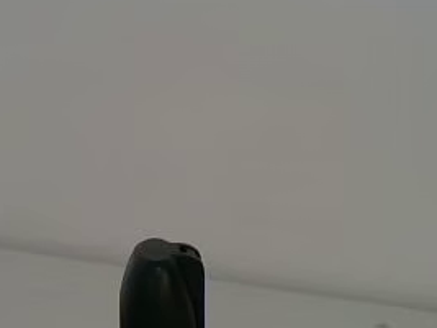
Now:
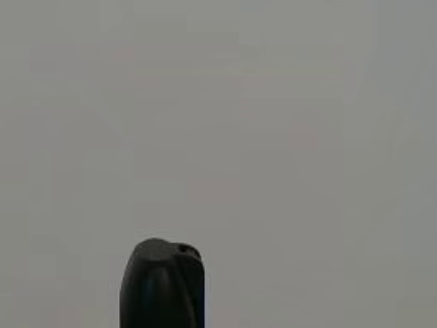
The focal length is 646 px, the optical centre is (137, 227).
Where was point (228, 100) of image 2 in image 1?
out of view
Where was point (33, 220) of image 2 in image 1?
out of view
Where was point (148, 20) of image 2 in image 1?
out of view
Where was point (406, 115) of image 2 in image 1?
out of view
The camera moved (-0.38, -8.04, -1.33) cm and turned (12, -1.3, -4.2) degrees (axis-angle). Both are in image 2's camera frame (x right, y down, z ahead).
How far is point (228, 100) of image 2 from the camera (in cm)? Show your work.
In image 1: out of view, so can't triangulate
Depth by eye: about 46.4 cm
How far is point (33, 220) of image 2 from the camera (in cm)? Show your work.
In image 1: out of view, so can't triangulate
Depth by eye: about 51.9 cm
